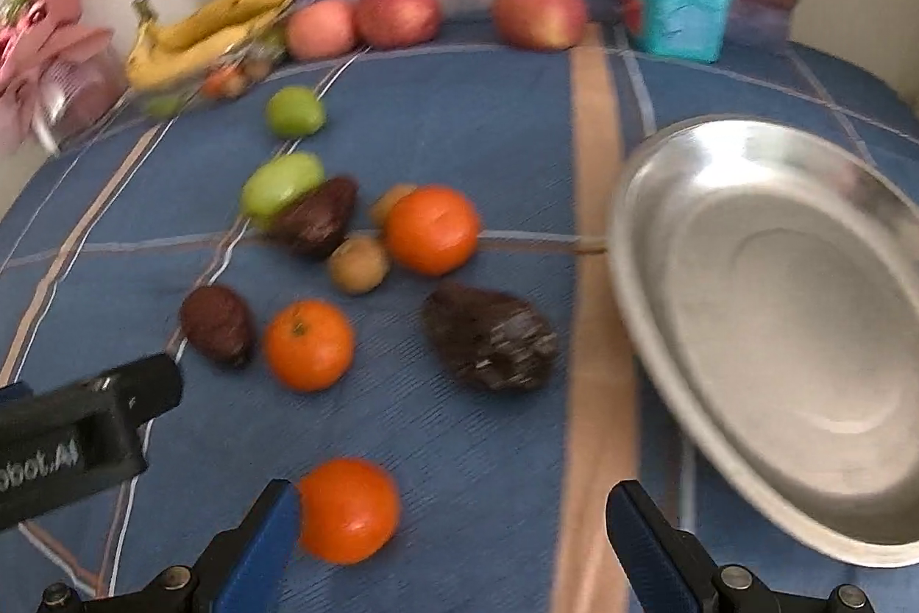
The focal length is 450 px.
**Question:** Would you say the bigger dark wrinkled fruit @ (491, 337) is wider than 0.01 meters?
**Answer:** yes

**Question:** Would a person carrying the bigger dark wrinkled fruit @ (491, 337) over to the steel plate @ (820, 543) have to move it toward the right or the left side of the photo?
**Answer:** right

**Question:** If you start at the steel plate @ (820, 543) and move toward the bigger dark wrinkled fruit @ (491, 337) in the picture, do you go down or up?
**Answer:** up

